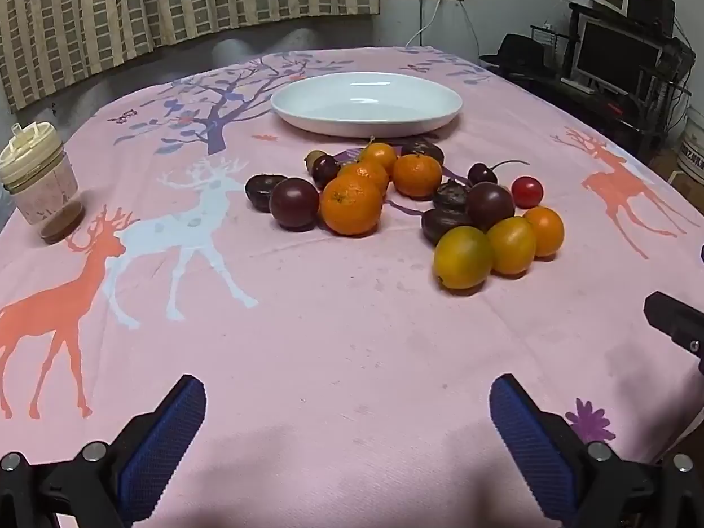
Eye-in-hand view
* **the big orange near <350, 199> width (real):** 44 mm
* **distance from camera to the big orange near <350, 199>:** 237 mm
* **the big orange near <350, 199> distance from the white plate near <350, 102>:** 312 mm
